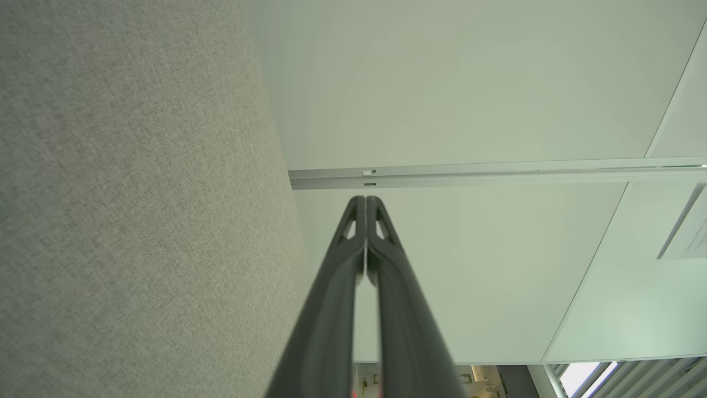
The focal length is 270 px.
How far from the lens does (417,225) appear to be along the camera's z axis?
829mm

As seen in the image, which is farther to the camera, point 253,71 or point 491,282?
point 491,282

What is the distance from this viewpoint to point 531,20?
536mm

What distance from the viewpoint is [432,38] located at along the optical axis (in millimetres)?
570

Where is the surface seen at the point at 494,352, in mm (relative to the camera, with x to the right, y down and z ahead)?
(596, 687, 1117)

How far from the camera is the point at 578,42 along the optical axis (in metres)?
0.545

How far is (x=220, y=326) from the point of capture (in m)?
0.233

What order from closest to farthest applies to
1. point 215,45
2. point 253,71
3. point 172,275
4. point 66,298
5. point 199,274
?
point 66,298 < point 172,275 < point 199,274 < point 215,45 < point 253,71

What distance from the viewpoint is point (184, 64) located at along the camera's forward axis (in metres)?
0.199

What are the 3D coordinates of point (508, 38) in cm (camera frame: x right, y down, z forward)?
(32.7, -32.2, 55.5)

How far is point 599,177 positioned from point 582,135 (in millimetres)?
138

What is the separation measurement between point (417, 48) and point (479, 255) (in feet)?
2.132

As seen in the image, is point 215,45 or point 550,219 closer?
point 215,45

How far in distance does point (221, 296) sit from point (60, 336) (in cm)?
12.4

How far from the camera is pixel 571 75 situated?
0.578m

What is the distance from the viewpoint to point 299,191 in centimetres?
79.9

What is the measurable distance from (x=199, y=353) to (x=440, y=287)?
34.95 inches

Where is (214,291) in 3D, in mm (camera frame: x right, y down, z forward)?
(-119, 86, 227)

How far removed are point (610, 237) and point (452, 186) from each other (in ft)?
1.725

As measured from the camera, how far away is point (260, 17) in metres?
0.575

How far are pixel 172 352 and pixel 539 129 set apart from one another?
0.788 m

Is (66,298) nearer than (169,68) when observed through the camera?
Yes

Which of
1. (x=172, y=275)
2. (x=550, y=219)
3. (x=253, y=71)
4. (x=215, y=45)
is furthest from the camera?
(x=550, y=219)
